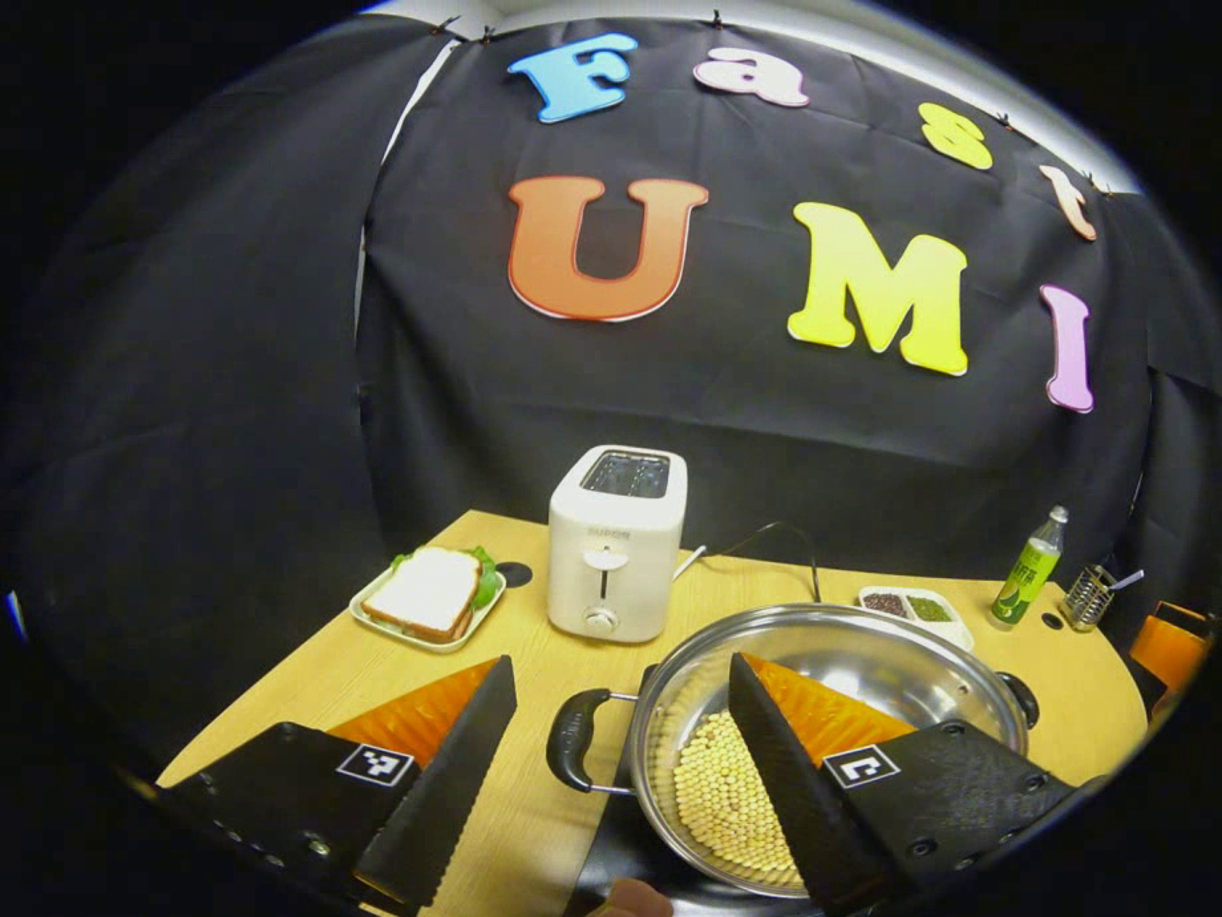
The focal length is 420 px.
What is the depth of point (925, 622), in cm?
40.3
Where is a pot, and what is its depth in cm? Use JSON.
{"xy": [858, 649], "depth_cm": 27.4}
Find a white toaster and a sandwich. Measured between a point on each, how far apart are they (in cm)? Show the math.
White toaster: pixel (616, 503), depth ≈ 35.1 cm
Sandwich: pixel (440, 586), depth ≈ 36.0 cm
Offset across the image ≈ 19.2 cm
Depth offset = 36.0 - 35.1 = 0.9 cm
Straight-line distance = √(offset across the image² + depth offset²) = √(19.2² + 0.9²) = 19.2 cm
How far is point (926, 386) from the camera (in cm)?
54.6
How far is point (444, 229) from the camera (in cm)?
52.0
